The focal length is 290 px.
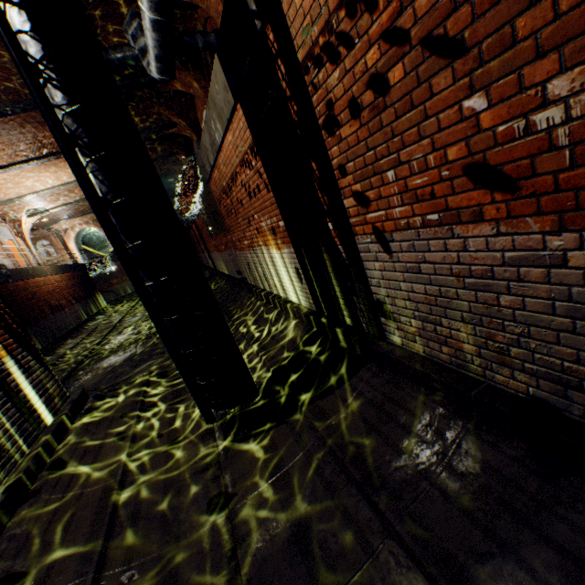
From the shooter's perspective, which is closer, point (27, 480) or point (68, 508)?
point (68, 508)

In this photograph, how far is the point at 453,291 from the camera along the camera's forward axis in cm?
225

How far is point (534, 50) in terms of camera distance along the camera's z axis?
4.19 feet

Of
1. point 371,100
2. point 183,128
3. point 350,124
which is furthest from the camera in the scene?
point 183,128

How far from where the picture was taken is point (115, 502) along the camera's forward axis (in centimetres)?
344

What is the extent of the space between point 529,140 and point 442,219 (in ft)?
2.25

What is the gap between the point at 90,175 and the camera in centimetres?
343

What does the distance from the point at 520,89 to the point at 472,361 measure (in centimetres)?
187

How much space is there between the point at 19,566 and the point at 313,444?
3010 millimetres

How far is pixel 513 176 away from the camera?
5.11 feet

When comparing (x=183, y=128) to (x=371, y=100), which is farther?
(x=183, y=128)

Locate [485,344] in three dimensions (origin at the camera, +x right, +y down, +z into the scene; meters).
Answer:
(1.45, 0.39, 2.19)

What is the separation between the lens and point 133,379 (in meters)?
6.99

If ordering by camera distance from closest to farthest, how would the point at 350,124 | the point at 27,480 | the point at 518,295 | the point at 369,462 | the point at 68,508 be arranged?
the point at 518,295
the point at 350,124
the point at 369,462
the point at 68,508
the point at 27,480

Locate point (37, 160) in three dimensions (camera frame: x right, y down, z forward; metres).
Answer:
(-12.69, -6.58, 14.58)

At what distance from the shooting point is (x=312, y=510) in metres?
2.68

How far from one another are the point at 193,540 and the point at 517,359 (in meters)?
3.33

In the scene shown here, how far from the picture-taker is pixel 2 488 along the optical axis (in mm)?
3494

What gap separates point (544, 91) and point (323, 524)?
128 inches

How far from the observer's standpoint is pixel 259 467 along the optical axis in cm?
344

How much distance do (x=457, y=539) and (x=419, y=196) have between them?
91.6 inches

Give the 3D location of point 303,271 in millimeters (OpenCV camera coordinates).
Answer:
(197, -354, 5035)

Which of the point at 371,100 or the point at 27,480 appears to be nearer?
the point at 371,100
